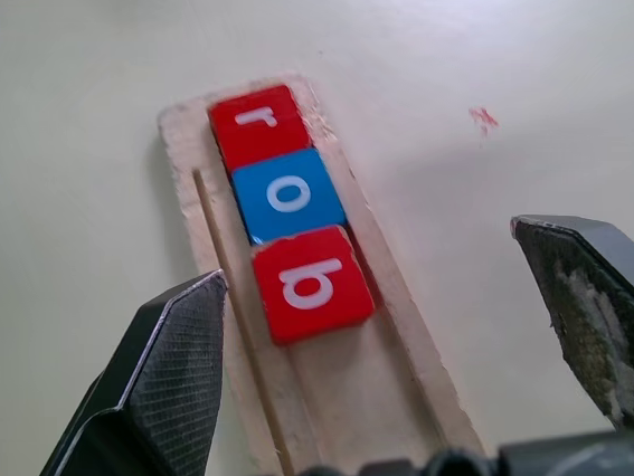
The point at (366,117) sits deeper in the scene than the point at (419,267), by 2.4cm.
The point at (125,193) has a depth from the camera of 14.6cm.
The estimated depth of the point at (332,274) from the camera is 13.0cm.
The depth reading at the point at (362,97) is 16.9cm.
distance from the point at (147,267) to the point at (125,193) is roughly 2.8cm
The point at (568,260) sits 8.0cm from the camera.
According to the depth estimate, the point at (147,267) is 13.6cm from the camera.
